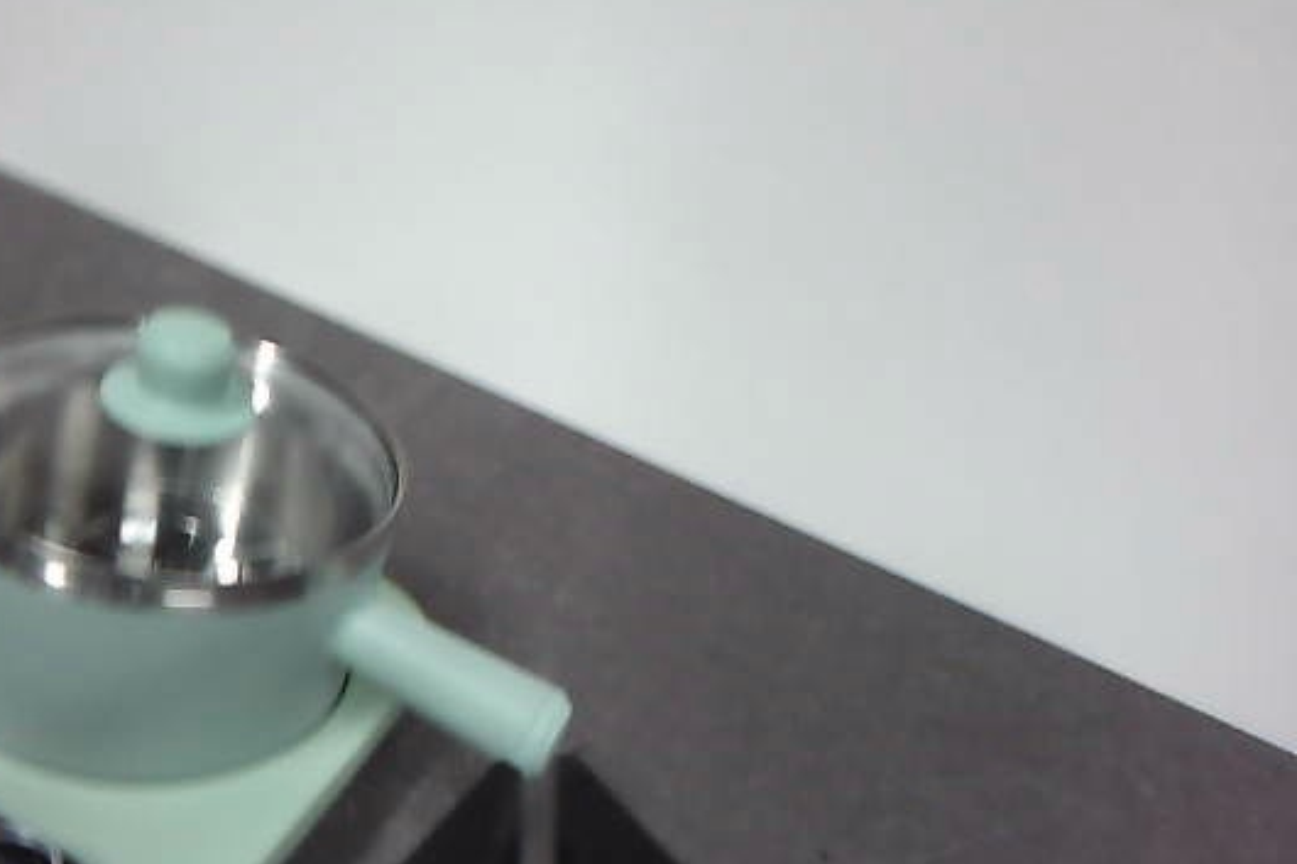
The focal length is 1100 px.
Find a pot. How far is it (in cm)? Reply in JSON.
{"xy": [152, 505], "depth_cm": 40.8}
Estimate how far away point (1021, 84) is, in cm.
62.2
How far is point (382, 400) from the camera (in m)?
0.738
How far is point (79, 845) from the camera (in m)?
0.344
